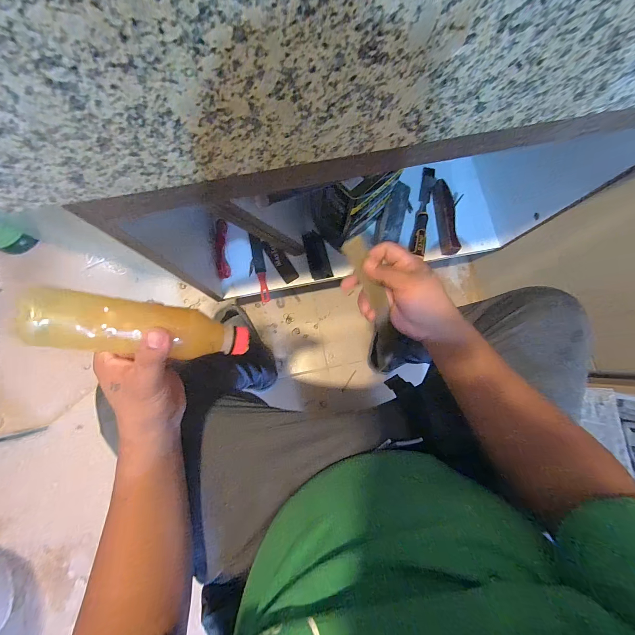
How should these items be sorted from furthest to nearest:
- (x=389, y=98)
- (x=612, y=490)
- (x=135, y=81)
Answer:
(x=612, y=490)
(x=389, y=98)
(x=135, y=81)

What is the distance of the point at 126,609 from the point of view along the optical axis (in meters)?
0.259

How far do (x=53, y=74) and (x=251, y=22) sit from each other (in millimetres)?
104

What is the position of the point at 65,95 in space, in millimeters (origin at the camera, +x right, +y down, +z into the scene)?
(-137, -121, 152)

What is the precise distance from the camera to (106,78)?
14.8 centimetres

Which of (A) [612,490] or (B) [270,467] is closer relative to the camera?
(A) [612,490]

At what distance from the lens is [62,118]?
0.537 feet

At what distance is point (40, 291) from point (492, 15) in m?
1.315

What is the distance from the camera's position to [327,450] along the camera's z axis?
36.3 centimetres

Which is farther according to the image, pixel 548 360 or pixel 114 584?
pixel 548 360

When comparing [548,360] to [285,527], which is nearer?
[285,527]

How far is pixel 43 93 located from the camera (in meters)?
0.150

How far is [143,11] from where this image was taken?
0.125 metres

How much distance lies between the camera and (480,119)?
0.766 ft

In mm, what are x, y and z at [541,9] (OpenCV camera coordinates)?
(127, -174, 157)

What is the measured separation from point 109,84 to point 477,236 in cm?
85.1

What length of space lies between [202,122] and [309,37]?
0.083m

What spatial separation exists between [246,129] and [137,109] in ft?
0.216

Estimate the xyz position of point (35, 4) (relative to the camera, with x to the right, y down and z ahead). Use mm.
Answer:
(-117, -131, 116)

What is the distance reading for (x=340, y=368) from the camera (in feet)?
2.840

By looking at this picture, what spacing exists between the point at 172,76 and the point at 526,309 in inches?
18.42

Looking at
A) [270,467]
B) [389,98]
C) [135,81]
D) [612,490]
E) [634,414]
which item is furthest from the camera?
[634,414]

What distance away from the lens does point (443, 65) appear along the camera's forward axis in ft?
0.587
